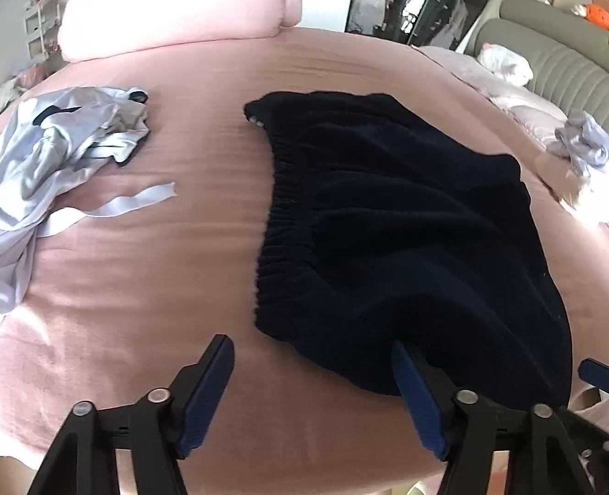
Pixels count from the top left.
What's the depth to the spot at 176,184? Tell me briefly. -> Roughly 20.3 cm.
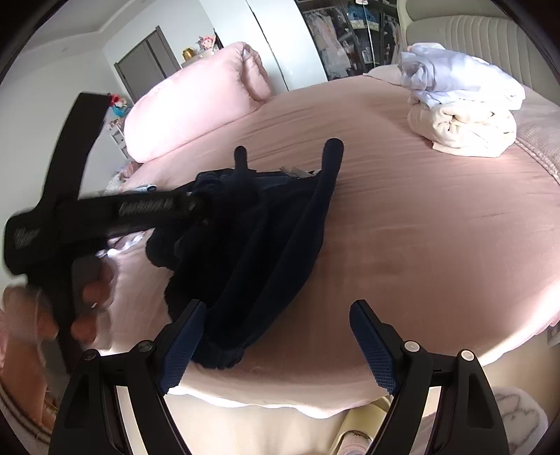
What's the depth to the spot at 154,98? Tell me briefly. -> Roughly 78.3 cm.
